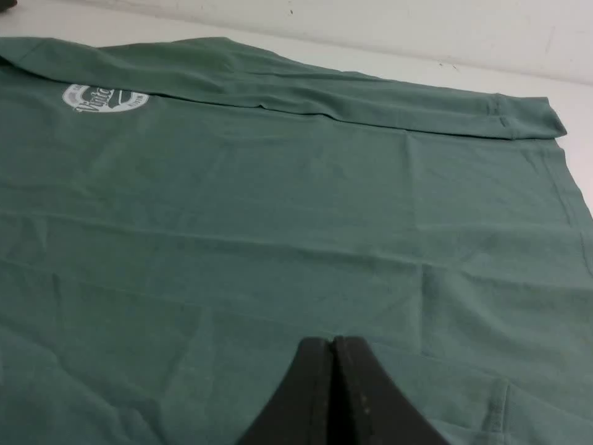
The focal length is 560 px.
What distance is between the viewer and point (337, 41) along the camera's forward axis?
78.4 centimetres

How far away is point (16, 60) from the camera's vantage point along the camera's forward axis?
594 millimetres

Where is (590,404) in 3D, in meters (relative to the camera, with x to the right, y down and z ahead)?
(0.160, 0.099, 0.300)

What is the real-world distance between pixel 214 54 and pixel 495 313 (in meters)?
0.465

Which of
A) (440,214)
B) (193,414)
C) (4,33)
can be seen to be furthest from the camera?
(4,33)

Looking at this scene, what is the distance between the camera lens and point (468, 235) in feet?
1.395

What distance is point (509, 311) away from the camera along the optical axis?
0.356 m

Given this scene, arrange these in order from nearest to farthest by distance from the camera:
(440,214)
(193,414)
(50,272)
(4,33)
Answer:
(193,414)
(50,272)
(440,214)
(4,33)

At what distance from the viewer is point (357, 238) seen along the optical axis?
41.2 cm

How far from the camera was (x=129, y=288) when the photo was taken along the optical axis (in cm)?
34.6

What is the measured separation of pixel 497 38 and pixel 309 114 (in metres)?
0.307

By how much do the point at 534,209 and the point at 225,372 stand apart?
0.303m

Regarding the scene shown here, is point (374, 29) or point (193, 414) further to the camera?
point (374, 29)

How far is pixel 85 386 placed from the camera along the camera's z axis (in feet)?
0.938

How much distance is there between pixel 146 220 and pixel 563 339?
28.9 cm

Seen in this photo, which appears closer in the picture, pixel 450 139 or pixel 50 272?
pixel 50 272

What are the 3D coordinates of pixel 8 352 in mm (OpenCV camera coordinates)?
(-151, 69, 300)

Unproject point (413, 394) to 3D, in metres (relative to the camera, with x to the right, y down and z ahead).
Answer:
(0.063, 0.092, 0.296)

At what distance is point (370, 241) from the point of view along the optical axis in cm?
41.0

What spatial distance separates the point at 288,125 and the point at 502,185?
0.213 m

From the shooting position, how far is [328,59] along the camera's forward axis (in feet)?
2.418

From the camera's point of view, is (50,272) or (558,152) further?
(558,152)

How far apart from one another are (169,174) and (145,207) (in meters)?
0.052
